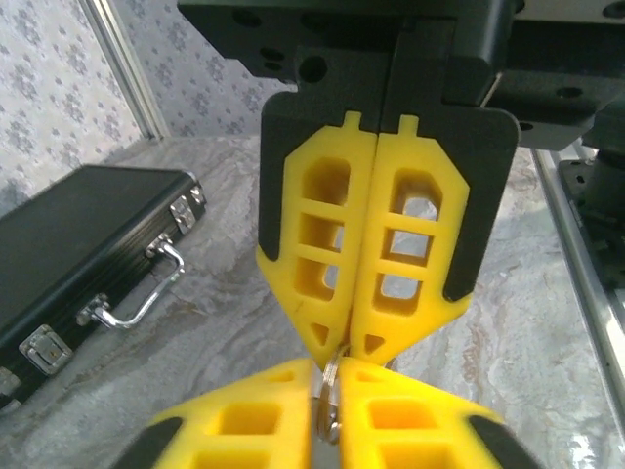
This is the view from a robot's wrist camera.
(1) If the gripper moves 0.2 metres in the direction it points, is it still short of the metal handle, or not?
Solution: yes
(2) how much to nudge the hand left or right for the black case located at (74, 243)
Solution: left: 0.249 metres
(3) What is the lateral distance, with direction, from the gripper tips to the metal handle?
Solution: left: 0.176 metres
